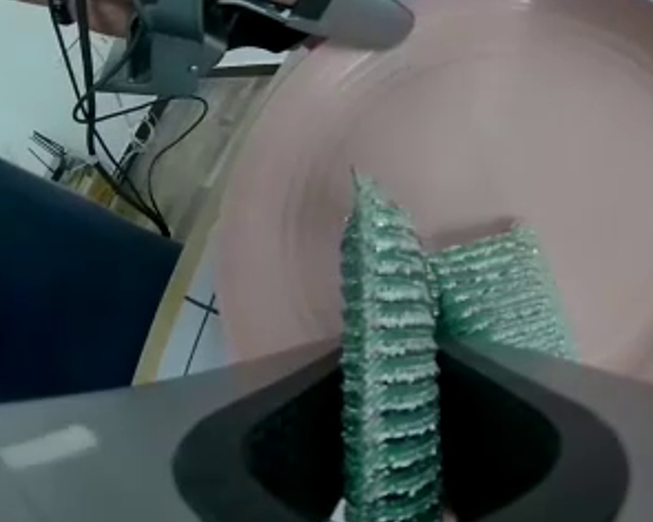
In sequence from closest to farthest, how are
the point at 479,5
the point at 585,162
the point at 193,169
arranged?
the point at 585,162 → the point at 479,5 → the point at 193,169

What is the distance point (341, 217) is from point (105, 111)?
2.064m

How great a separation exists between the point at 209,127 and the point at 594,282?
69.22 inches

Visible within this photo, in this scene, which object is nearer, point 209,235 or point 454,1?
point 454,1

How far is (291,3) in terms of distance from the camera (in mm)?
130

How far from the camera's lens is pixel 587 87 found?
0.113 m

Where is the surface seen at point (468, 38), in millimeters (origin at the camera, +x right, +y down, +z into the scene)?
(76, -123, 147)

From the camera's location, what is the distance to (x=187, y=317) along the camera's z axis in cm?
20.8

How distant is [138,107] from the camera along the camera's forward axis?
174.3 centimetres

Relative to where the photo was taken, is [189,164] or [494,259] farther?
[189,164]

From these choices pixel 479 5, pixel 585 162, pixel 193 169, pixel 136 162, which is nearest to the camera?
pixel 585 162

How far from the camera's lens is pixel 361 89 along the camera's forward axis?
172 millimetres

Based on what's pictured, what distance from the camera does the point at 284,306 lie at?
148 mm

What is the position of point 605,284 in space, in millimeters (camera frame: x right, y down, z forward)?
(104, 15, 102)

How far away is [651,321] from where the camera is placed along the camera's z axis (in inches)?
3.52

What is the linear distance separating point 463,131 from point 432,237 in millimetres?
57

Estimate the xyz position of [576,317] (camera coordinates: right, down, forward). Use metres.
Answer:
(0.091, 0.026, 0.106)

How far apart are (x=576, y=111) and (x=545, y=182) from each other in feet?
0.136

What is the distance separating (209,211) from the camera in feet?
0.746

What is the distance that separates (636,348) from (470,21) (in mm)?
183

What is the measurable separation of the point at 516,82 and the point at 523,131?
30 mm

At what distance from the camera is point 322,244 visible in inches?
6.30

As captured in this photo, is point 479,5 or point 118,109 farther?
point 118,109
